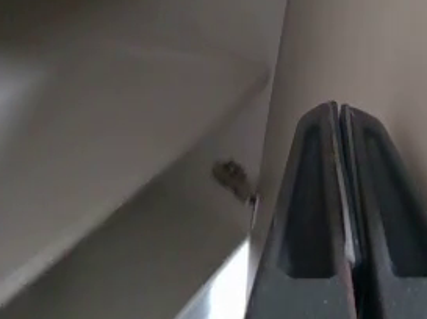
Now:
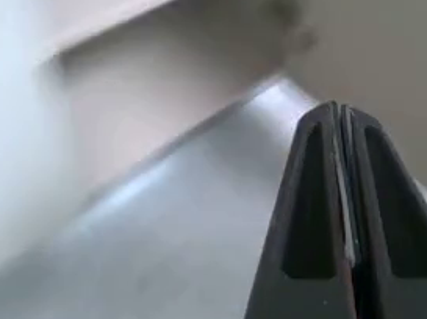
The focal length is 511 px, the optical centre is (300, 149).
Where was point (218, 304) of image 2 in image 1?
out of view
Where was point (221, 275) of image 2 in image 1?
out of view
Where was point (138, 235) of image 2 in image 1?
out of view
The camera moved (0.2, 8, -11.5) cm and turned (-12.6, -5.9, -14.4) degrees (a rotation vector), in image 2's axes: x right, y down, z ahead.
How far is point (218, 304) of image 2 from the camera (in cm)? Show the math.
Match in image 1: out of view, so can't triangulate
Estimated depth ≈ 75.6 cm
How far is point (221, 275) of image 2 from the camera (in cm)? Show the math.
Match in image 1: out of view, so can't triangulate
Estimated depth ≈ 77.6 cm
